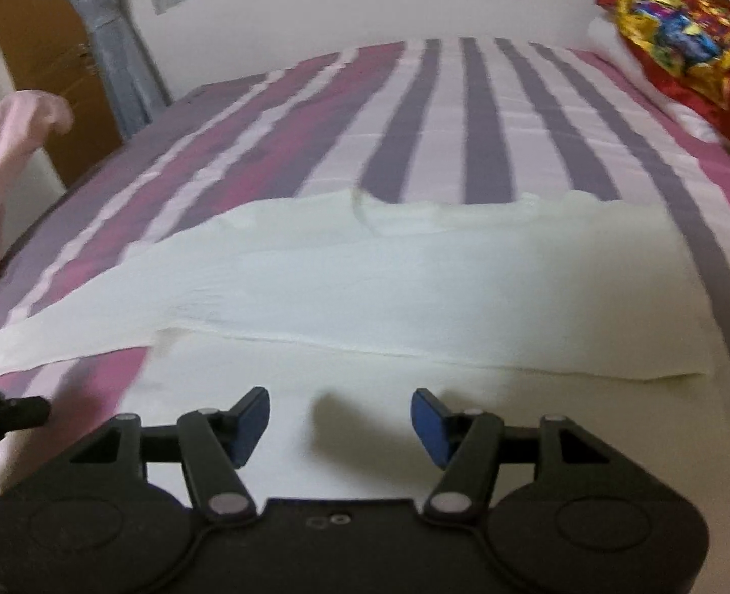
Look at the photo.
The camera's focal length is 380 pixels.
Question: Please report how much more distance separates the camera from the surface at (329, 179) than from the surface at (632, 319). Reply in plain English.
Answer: Something like 182 millimeters.

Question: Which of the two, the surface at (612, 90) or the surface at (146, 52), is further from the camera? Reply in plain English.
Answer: That's the surface at (146, 52).

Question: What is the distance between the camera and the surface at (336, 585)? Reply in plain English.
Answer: Maybe 39 millimeters.

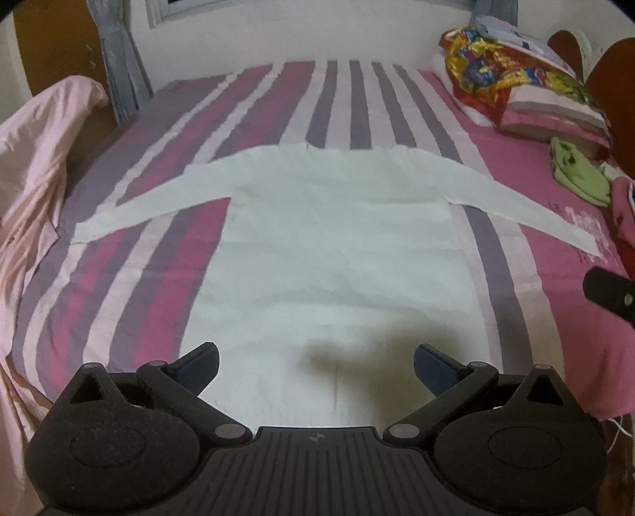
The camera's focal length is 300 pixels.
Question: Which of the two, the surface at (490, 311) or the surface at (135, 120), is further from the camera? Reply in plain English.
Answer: That's the surface at (135, 120).

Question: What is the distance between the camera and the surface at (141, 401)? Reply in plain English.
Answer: Maybe 82 millimeters.

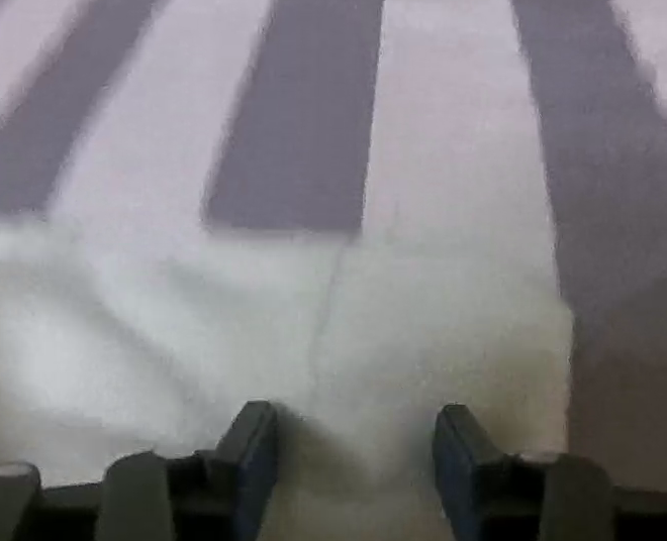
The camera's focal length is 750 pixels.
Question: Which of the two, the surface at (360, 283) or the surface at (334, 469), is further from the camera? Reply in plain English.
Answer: That's the surface at (360, 283).

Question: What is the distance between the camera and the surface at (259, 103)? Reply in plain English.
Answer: Maybe 262 millimeters.

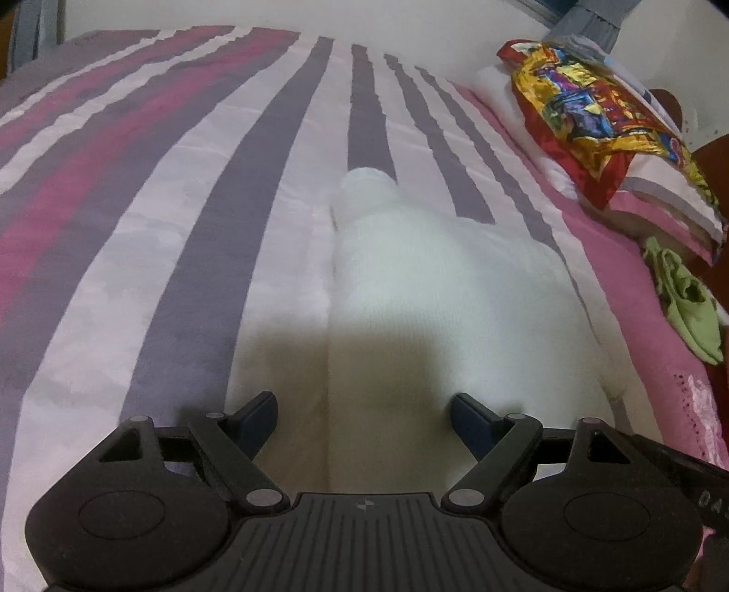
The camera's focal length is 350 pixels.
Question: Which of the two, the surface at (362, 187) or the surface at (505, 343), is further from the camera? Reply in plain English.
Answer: That's the surface at (362, 187).

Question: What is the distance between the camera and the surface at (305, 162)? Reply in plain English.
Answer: Maybe 292 millimeters.

